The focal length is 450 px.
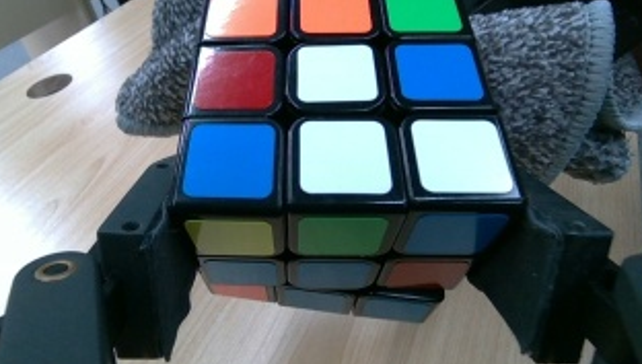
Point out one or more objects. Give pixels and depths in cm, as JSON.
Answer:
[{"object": "scrambled colour cube", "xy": [342, 157], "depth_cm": 8.1}]

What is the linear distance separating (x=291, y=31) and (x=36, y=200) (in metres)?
0.300

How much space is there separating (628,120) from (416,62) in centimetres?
9.6

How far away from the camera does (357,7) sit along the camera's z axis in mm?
98

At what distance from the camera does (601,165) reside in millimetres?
152

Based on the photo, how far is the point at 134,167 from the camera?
32.8 cm

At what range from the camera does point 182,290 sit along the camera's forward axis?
8.6 cm

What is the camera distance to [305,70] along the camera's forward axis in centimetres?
9.0

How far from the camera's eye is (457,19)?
0.098 m

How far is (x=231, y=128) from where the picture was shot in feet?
0.272

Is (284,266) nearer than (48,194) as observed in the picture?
Yes

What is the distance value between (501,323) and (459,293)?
22 mm

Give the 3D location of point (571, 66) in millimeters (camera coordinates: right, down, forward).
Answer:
(70, -32, 130)

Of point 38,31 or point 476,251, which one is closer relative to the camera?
point 476,251

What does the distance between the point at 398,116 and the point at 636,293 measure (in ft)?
0.152

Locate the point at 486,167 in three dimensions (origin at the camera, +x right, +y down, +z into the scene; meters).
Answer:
(0.029, -0.003, 0.082)

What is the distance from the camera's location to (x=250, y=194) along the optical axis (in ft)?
0.253

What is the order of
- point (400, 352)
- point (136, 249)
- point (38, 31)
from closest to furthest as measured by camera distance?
point (136, 249) < point (400, 352) < point (38, 31)
